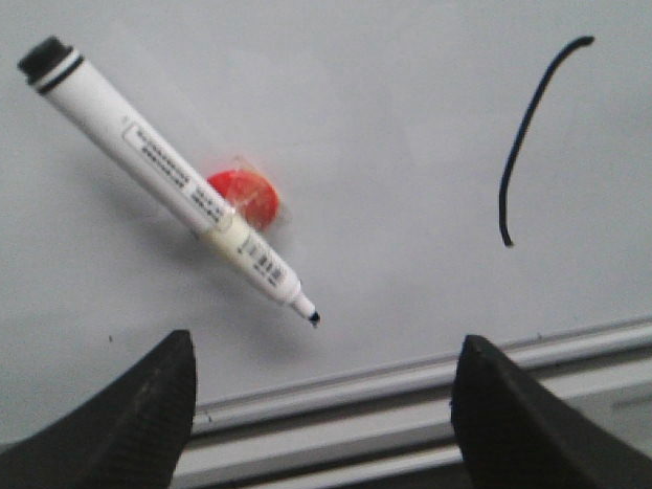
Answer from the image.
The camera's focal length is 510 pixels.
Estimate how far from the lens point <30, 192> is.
Its depth is about 17.9 cm.

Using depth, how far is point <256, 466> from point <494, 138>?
22.7 cm or so.

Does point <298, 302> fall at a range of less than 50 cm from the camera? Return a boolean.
true

